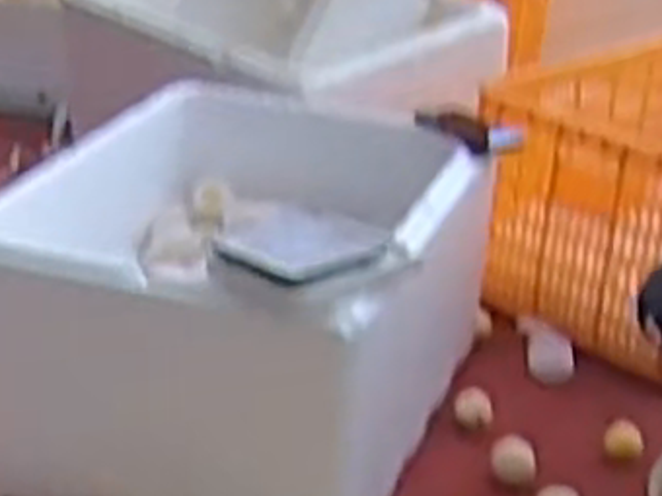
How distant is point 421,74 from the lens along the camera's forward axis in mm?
2156

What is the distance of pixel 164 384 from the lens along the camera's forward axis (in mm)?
1494

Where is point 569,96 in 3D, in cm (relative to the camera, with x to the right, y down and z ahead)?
(35.7, -22.7, 212.0)

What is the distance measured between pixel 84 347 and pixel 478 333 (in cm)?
60.5

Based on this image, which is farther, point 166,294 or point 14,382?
point 14,382

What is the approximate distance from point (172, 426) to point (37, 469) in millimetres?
160

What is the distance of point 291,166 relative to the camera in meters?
1.841

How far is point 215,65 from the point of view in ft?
6.974

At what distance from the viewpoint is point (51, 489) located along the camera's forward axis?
1518mm

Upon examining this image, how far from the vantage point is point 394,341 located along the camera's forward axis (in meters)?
1.413

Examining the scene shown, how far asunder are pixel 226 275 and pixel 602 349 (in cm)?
70.9

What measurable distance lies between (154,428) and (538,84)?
2.916 ft

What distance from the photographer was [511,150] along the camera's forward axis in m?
1.885

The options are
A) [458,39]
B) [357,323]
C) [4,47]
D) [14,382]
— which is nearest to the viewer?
[357,323]

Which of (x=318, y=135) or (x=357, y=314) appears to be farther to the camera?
(x=318, y=135)

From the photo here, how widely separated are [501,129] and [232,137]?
14.15 inches

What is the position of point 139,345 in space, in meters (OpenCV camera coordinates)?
(-0.204, 0.104, 1.498)

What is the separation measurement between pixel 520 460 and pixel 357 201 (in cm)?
42.3

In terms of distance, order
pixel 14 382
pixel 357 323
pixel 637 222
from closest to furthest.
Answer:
pixel 357 323
pixel 14 382
pixel 637 222

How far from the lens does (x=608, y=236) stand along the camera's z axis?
72.11 inches

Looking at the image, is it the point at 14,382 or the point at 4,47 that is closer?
the point at 14,382

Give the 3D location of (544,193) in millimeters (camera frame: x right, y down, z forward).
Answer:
(286, -73, 1895)

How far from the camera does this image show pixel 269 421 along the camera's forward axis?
1439 millimetres
